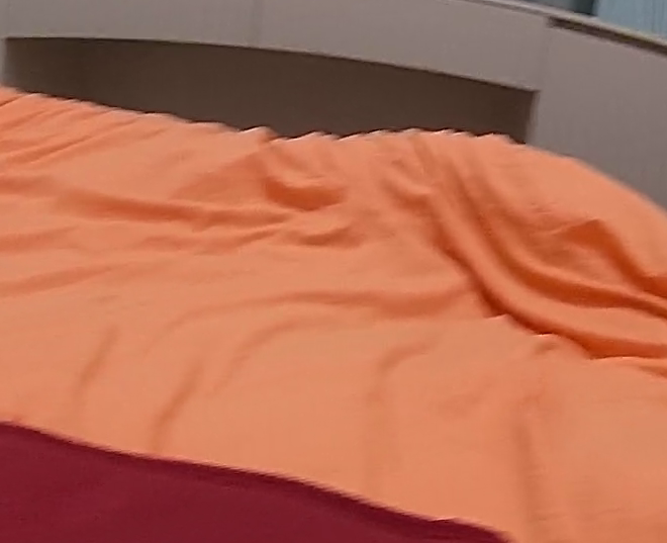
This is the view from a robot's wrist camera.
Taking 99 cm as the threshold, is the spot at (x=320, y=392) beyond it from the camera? No.
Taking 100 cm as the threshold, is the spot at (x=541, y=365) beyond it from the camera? No.
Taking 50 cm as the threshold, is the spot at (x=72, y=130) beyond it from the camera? Yes.
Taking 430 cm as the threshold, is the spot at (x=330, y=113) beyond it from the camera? No.
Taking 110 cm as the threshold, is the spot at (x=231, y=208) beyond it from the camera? No.
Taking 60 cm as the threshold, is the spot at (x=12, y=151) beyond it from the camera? Yes.
